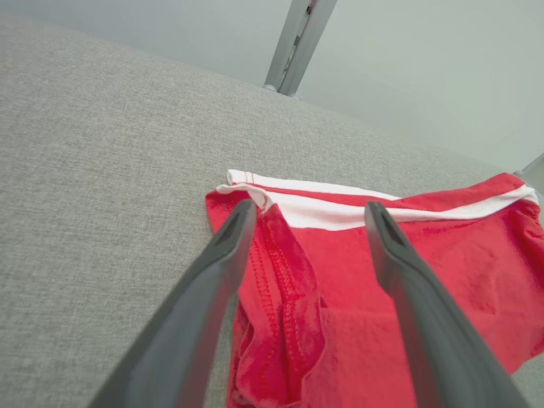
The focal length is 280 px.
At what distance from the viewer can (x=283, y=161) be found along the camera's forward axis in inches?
9.50

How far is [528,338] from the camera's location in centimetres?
19.7

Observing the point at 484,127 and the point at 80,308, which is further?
the point at 484,127

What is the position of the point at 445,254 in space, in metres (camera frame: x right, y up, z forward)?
(0.150, -0.044, 0.225)

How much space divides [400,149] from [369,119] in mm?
407

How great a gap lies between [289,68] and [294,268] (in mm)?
560

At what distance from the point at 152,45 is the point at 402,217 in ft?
1.84

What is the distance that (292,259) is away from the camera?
6.56 inches

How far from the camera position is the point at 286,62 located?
0.59m

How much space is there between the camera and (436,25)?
0.54m

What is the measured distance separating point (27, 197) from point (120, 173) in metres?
0.05

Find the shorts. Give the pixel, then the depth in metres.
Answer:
[448, 266], 0.219 metres

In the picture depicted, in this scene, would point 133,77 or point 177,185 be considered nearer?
point 177,185

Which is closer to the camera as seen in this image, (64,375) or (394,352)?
(64,375)

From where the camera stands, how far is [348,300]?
17.4 cm

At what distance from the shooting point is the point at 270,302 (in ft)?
0.51

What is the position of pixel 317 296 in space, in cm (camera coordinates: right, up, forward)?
(2.6, -5.1, 15.3)

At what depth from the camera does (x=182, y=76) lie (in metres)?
0.29
